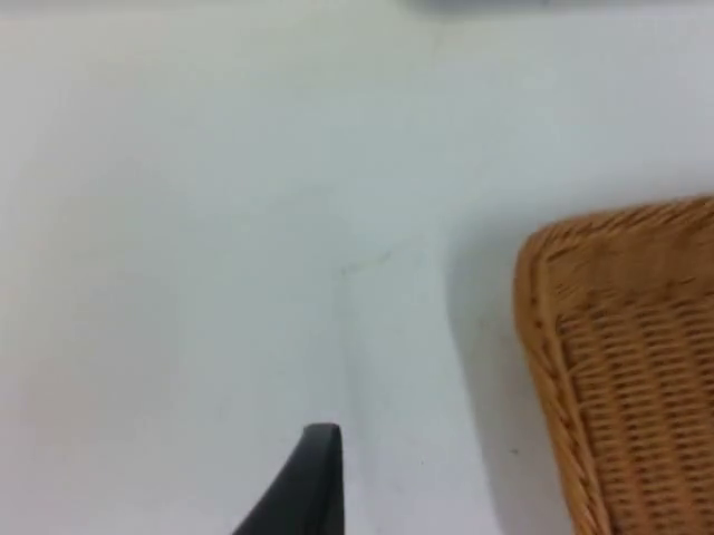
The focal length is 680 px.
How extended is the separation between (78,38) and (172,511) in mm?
301

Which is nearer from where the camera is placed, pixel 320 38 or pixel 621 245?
pixel 621 245

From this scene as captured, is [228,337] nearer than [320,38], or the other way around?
[228,337]

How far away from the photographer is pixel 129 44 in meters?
0.444

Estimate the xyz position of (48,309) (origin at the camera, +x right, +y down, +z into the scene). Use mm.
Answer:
(-170, 16, 375)

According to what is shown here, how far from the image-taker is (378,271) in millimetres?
398

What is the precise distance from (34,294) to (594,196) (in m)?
0.333

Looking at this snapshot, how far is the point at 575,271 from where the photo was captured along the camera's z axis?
376mm

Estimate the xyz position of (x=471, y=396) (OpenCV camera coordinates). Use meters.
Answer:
(0.060, 0.064, 0.374)

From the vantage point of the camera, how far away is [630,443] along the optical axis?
14.31 inches

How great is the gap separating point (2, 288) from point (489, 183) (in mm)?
287

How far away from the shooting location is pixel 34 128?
16.39 inches

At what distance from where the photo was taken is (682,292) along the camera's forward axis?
0.396 metres

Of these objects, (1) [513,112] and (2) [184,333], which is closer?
(2) [184,333]

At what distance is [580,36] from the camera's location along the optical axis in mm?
475

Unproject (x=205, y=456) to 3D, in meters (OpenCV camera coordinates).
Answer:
(-0.080, 0.091, 0.352)

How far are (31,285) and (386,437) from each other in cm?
21.1

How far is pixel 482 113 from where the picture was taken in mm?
446

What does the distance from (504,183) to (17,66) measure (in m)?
0.313

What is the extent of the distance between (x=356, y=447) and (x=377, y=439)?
0.039 feet

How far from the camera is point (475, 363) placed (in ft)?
1.251
